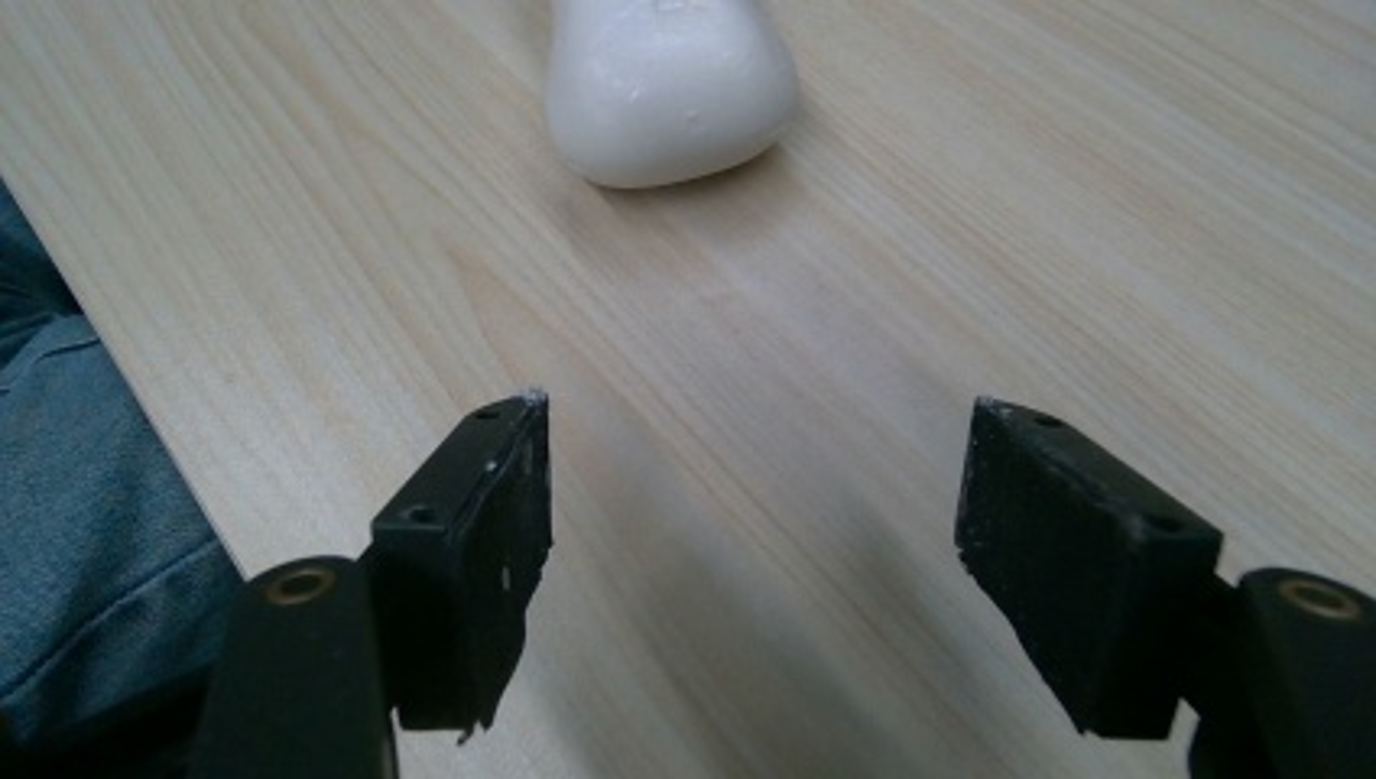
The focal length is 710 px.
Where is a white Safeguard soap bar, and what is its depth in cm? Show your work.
Pixel: (670, 89)
Opposite edges: (546, 94), (796, 94)
Size in the image = 796 − 546 = 250 px
True size ≈ 5.1 cm
Depth = focal length × true size / size in the image = 710 × 5.1 / 250 = 14.5 cm
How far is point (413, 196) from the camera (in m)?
0.16
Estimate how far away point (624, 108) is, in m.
0.14
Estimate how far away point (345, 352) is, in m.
0.15
